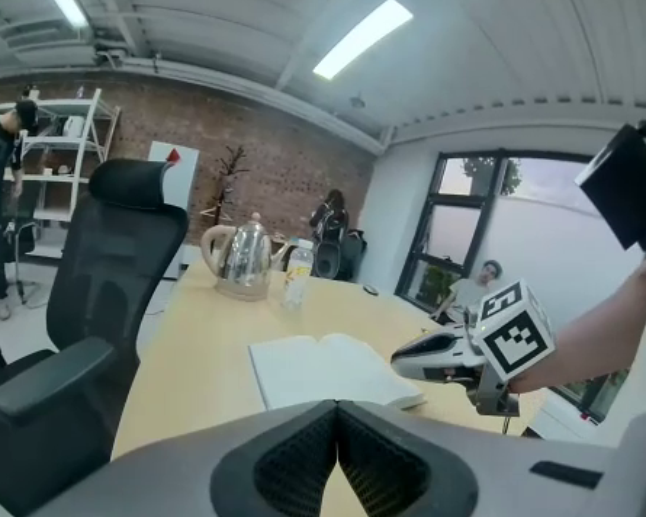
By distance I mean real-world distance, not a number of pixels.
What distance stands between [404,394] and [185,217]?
702mm

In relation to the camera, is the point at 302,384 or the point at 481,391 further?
the point at 302,384

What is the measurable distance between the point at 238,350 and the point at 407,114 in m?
3.61

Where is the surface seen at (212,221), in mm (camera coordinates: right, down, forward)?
(-1492, -534, 2852)

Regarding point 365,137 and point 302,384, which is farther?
point 365,137

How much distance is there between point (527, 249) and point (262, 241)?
2.46 m

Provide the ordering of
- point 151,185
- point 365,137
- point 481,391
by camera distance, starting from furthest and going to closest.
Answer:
1. point 365,137
2. point 151,185
3. point 481,391

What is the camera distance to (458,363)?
19.9 cm

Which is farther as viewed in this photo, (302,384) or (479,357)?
(302,384)

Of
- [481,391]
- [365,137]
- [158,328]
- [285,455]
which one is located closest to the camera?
[285,455]

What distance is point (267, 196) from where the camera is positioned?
10.326 feet

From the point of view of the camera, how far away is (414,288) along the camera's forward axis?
119.68 inches

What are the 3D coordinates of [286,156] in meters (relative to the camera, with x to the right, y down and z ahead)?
(-0.531, -1.514, 3.149)

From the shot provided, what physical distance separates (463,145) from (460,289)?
6.348 feet

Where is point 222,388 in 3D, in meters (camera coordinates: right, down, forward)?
(-0.144, 0.178, 0.259)

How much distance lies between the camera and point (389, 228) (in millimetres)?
3215

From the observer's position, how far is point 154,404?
0.631ft

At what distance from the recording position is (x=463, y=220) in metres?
2.54

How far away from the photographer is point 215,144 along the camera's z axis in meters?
2.69

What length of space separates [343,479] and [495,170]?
310.5cm

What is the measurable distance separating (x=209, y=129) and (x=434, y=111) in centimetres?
294.0

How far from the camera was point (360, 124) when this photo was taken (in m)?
3.38

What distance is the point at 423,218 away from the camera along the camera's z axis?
300.4 centimetres
